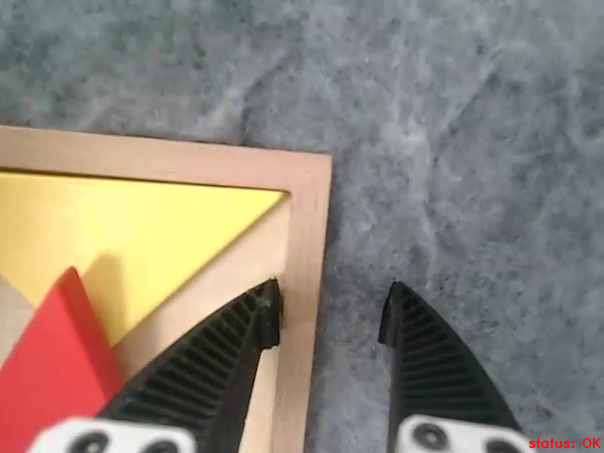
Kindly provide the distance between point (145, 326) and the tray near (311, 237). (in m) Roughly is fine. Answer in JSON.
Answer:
{"result_m": 0.05}
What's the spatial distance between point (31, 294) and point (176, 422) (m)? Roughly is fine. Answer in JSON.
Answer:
{"result_m": 0.06}
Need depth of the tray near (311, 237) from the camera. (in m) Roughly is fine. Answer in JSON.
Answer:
{"result_m": 0.12}
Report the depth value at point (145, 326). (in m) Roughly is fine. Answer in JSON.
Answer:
{"result_m": 0.12}
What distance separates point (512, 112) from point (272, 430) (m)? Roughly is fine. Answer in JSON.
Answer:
{"result_m": 0.11}
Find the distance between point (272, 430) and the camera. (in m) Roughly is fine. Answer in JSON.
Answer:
{"result_m": 0.13}
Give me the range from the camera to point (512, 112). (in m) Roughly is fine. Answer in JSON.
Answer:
{"result_m": 0.12}
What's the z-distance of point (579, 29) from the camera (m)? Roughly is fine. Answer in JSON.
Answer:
{"result_m": 0.11}
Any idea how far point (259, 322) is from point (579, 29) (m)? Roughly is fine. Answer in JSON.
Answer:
{"result_m": 0.11}
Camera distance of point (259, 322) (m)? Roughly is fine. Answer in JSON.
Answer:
{"result_m": 0.11}
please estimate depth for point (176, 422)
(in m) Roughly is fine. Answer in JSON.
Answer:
{"result_m": 0.08}
